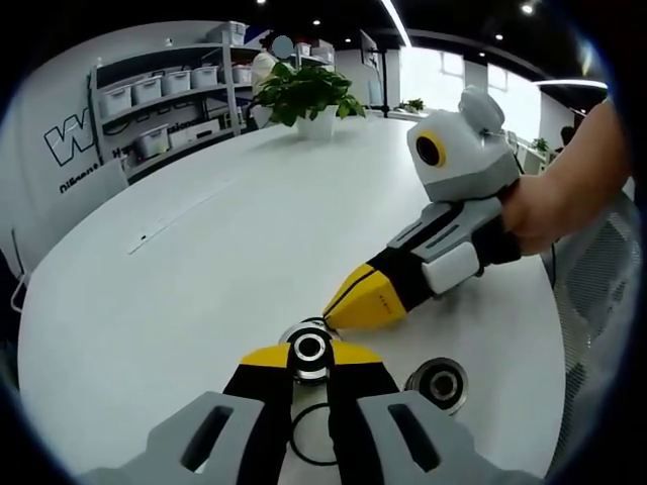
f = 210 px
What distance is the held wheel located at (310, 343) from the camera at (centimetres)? Looks like 12.7 centimetres.
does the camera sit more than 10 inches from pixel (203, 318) no
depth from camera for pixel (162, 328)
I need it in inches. 5.8 inches or so.
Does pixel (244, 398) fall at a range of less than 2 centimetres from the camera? no
